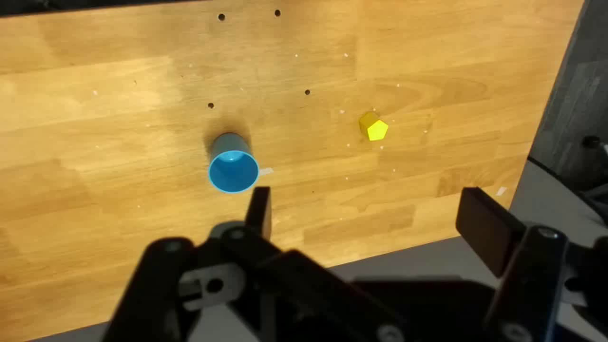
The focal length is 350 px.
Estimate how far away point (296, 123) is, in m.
0.617
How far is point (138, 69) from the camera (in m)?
0.508
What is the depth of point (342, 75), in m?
0.591
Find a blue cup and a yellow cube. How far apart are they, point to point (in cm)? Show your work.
Blue cup: pixel (233, 166), depth ≈ 60.6 cm
Yellow cube: pixel (374, 127), depth ≈ 62.5 cm
Difference in the image plane ≈ 25.9 cm
Depth difference = 62.5 - 60.6 = 1.9 cm
Total distance = sqrt(difference in the image plane^2 + depth difference^2) = sqrt(25.9^2 + 1.9^2) = 26.0 cm
